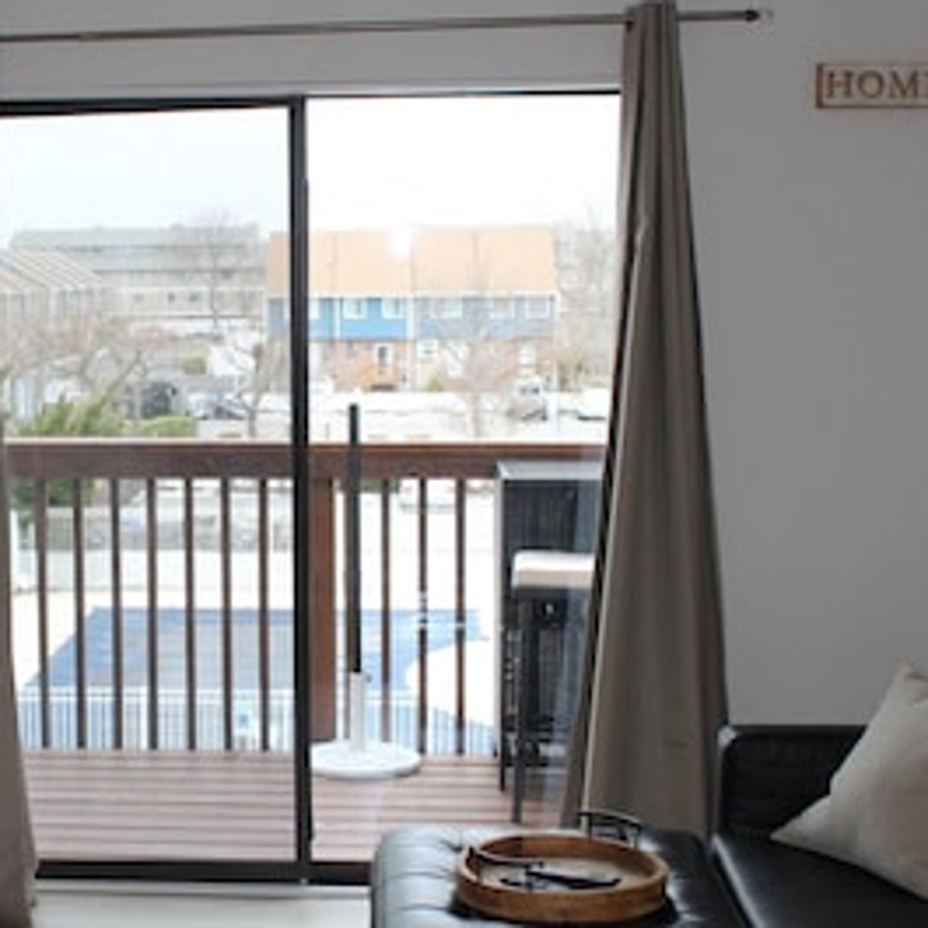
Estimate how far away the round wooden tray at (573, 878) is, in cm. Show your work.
Edge pixels: (453, 878), (668, 878)
True span ≈ 39.7 cm
Span in the image = 668 − 453 = 215 px
Focal length ≈ 1940 px
Distance = focal length × true span ÷ span in the image = 1940 × 39.7 ÷ 215 = 358.2 cm
